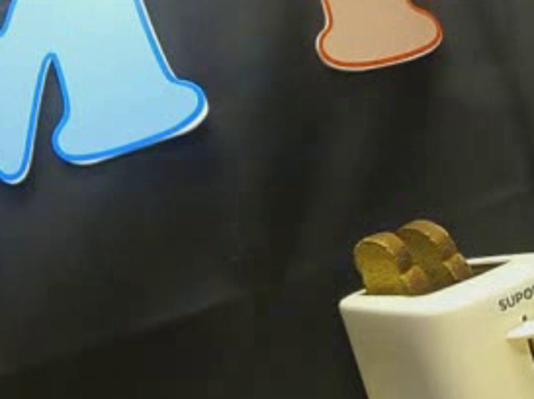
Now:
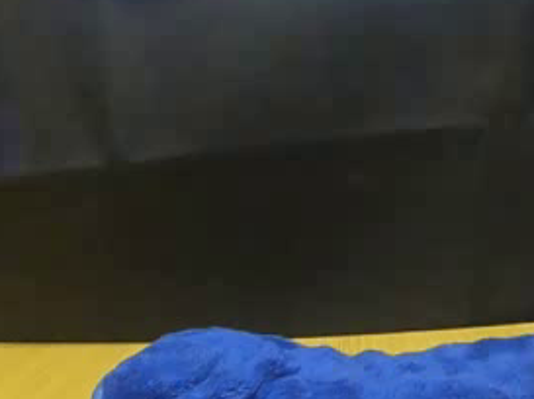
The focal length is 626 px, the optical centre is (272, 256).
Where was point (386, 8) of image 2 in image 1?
[136, 210]
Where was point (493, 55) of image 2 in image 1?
[237, 228]
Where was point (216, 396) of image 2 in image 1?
out of view
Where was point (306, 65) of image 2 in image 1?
[81, 275]
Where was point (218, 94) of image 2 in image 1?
[17, 314]
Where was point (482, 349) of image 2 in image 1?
out of view
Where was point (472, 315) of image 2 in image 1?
out of view
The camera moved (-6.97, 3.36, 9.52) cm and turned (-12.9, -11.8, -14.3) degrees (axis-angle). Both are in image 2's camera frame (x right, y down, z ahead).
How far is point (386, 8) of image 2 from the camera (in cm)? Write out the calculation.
Same point in image 1: (136, 210)
Lens distortion: too large to triangulate
Depth by eye ≈ 45.8 cm
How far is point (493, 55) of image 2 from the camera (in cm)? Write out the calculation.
Same point in image 1: (237, 228)
Lens distortion: too large to triangulate
Depth by eye ≈ 46.1 cm
